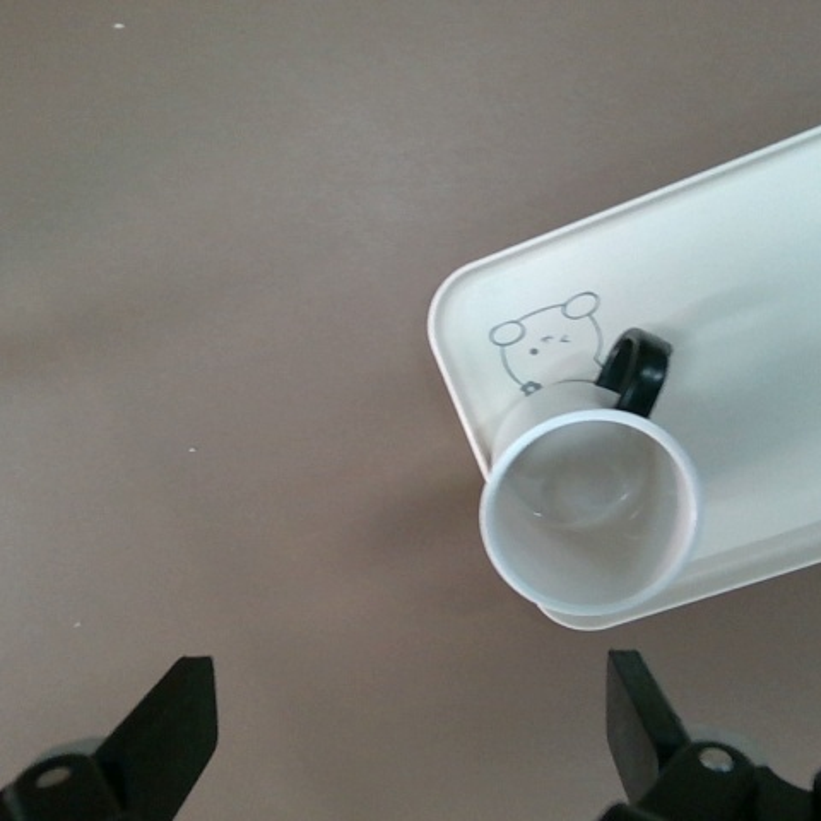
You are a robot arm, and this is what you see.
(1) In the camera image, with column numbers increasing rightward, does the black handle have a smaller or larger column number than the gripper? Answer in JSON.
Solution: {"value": "larger"}
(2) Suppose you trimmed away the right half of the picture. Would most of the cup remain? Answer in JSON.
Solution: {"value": "no"}
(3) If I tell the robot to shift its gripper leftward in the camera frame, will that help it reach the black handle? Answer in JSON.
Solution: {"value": "no"}
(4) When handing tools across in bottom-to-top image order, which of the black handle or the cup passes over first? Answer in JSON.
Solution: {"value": "the cup"}
